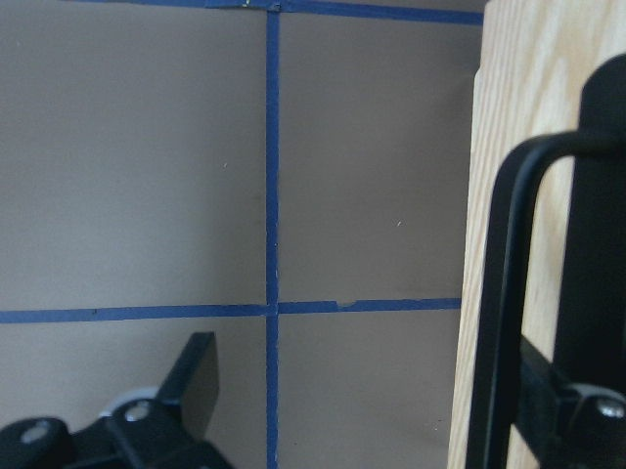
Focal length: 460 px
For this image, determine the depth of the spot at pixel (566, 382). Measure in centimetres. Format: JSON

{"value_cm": 11.4}

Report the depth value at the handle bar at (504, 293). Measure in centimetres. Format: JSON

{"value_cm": 11.8}

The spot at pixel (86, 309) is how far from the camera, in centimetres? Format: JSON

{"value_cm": 35.8}

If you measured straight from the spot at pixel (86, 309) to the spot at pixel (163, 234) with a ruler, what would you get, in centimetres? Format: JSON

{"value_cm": 8.5}

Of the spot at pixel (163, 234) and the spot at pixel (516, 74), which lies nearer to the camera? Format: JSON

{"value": "spot at pixel (516, 74)"}

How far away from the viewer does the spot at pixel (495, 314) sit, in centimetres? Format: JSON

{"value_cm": 12.0}

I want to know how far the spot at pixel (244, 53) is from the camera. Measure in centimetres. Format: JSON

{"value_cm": 34.8}

